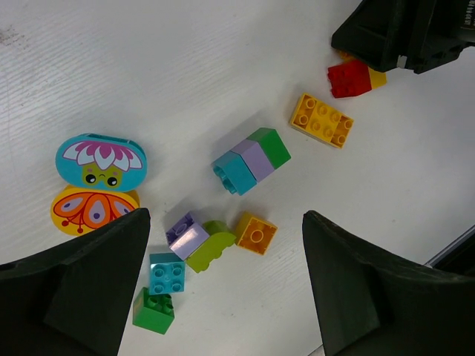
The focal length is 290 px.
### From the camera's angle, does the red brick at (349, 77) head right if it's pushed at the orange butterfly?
No.

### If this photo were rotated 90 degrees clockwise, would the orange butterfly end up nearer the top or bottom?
Top.

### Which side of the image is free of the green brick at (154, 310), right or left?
Right.

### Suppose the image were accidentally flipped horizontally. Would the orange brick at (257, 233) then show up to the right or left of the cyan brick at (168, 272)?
Left.

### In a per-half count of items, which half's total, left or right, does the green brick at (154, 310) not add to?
Right.

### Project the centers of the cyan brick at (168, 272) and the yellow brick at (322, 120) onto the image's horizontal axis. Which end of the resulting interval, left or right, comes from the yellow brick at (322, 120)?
Right.

